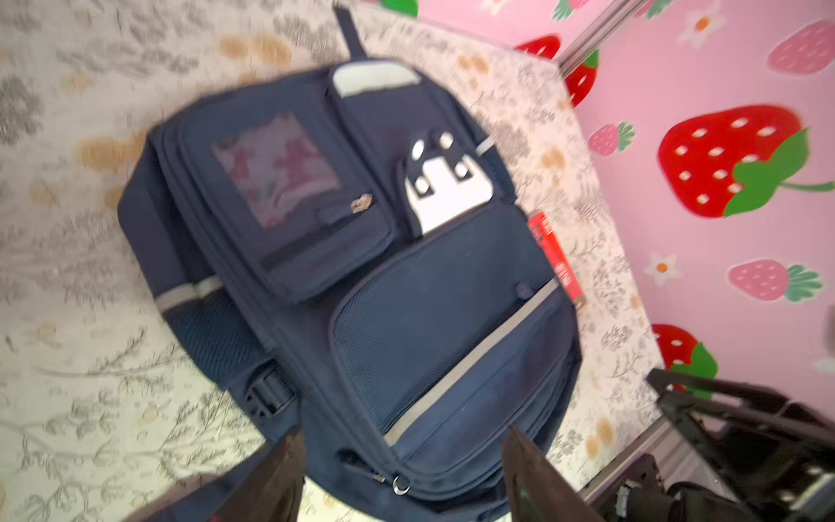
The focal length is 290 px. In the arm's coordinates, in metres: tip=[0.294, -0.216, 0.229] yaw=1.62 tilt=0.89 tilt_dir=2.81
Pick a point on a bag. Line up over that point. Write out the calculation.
Bag: pixel (358, 290)
Where the gripper would land: (323, 410)
Offset right in the picture: about 0.015 m
Offset up in the picture: about 0.080 m
Picture right, in the arm's axes = (cos(yaw), sin(yaw)) = (cos(1.62), sin(1.62)) = (-0.049, 0.999)
Picture up, in the arm's axes = (-sin(yaw), cos(yaw)) = (-0.999, -0.049)
Move = offset right * picture right + offset up * picture up = 0.015 * (-0.049, 0.999) + 0.080 * (-0.999, -0.049) = (-0.081, 0.011) m
New position = tip + move = (0.294, -0.216) + (-0.081, 0.011) = (0.213, -0.205) m
Length of the move = sqrt((-0.081)^2 + 0.011^2) = 0.082 m
Lined up already (within 0.02 m)? 0.082 >= 0.02, so no
